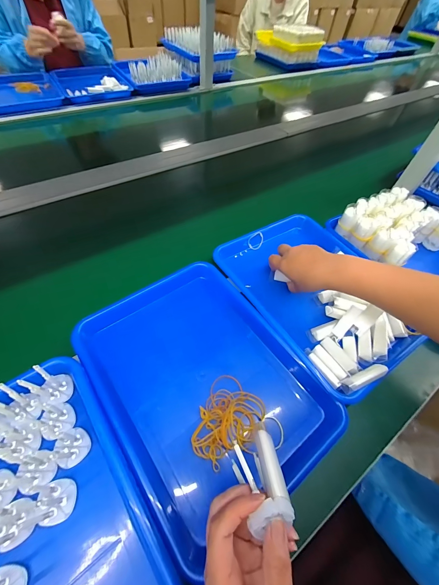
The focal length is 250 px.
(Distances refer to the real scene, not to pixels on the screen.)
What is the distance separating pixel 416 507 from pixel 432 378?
7.85 inches

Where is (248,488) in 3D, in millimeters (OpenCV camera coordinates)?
(24, 164, 210)

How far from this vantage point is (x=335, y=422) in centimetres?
31.7

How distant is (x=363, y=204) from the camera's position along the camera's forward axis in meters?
0.495

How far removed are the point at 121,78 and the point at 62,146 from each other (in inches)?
21.28

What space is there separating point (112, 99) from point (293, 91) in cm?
101.7

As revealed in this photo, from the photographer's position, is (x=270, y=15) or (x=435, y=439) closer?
(x=435, y=439)

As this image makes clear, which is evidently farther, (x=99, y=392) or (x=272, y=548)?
(x=99, y=392)

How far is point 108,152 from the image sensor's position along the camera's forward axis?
4.404 ft

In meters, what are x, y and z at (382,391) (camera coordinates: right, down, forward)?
(0.251, 0.153, 0.386)

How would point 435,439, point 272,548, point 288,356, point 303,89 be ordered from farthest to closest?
point 303,89, point 435,439, point 288,356, point 272,548

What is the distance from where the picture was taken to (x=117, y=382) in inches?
13.50

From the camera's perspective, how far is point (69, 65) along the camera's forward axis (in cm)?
104.4

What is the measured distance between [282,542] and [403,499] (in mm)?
199

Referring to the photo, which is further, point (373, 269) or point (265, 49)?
point (265, 49)

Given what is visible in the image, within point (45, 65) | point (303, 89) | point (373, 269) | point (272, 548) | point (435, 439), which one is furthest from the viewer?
point (303, 89)

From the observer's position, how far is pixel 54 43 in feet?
2.824

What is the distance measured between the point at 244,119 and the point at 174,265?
1754 mm

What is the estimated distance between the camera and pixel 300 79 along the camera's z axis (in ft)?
4.379

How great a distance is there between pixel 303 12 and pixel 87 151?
1.534m

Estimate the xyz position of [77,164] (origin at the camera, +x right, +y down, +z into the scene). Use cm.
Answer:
(-77.7, -70.1, 134.9)

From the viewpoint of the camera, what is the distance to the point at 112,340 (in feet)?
1.216

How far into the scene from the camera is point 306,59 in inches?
49.51
